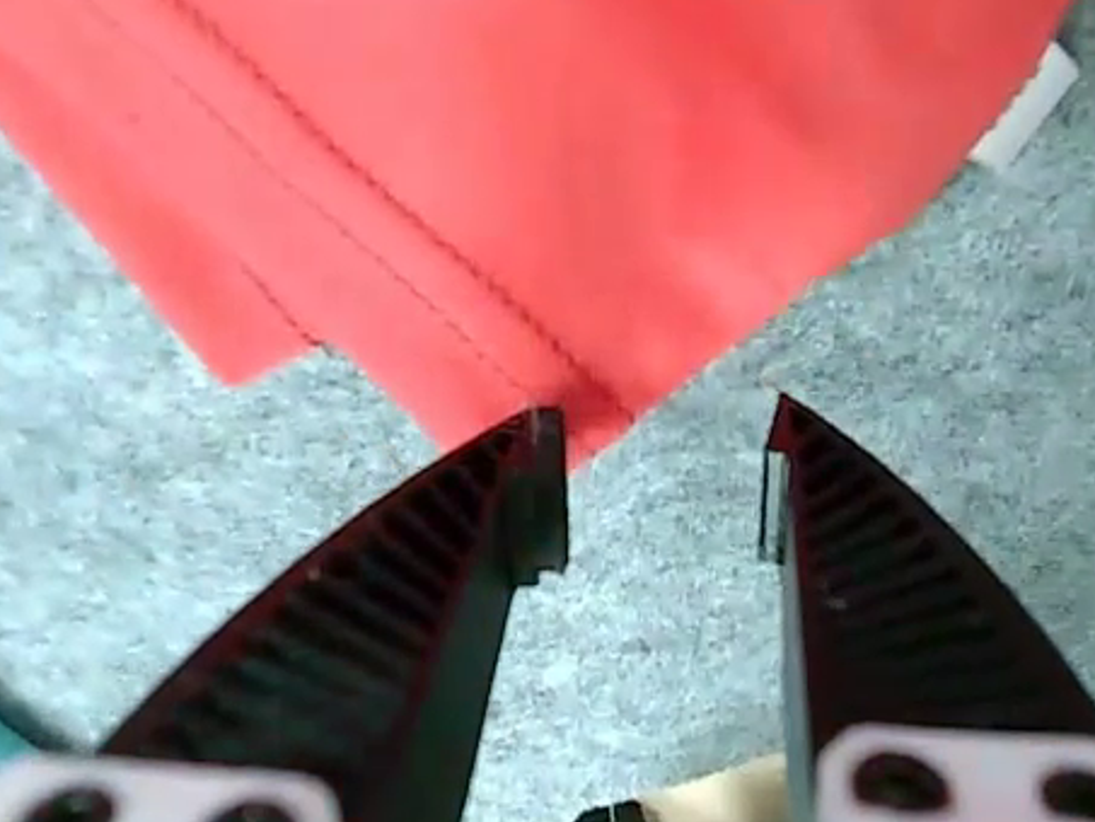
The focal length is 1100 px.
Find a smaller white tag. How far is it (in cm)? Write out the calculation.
Location: (1023, 110)
Edges: (985, 166), (1067, 55)
Size in pixels = √((1067 - 985)² + (166 - 55)²) = 138 px
Real size ≈ 1.5 cm
Distance = focal length · real size / size in pixels = 1100 · 1.5 / 138 = 12.0 cm
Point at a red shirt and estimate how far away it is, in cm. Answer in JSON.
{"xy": [586, 10], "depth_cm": 12.1}
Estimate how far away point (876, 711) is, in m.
0.08
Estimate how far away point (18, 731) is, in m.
0.19
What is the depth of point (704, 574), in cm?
17.1
